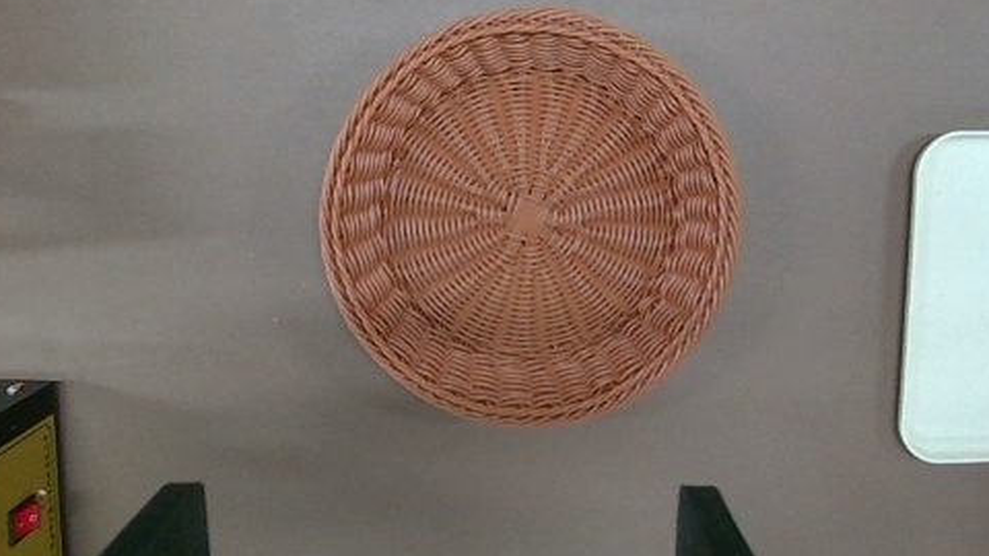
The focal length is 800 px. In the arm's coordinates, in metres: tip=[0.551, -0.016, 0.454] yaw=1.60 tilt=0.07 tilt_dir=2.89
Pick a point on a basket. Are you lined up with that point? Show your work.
Basket: pixel (532, 204)
Spot straight below the gripper: (478, 252)
Error right in the picture ≈ 0.041 m
Error up in the picture ≈ 0.035 m
Picture right, in the arm's axes = (cos(yaw), sin(yaw)) = (cos(1.60), sin(1.60)) = (-0.029, 1.000)
Picture up, in the arm's axes = (-sin(yaw), cos(yaw)) = (-1.000, -0.029)
Move = error right × picture right + error up × picture up = 0.041 × (-0.029, 1.000) + 0.035 × (-1.000, -0.029) = (-0.036, 0.040) m
Goal = tip + move = (0.551, -0.016) + (-0.036, 0.040) = (0.515, 0.024) m
Distance to move = √((-0.036)² + 0.040²) = 0.054 m
Lined up (within 0.02 m)? 0.054 ≥ 0.02, so no
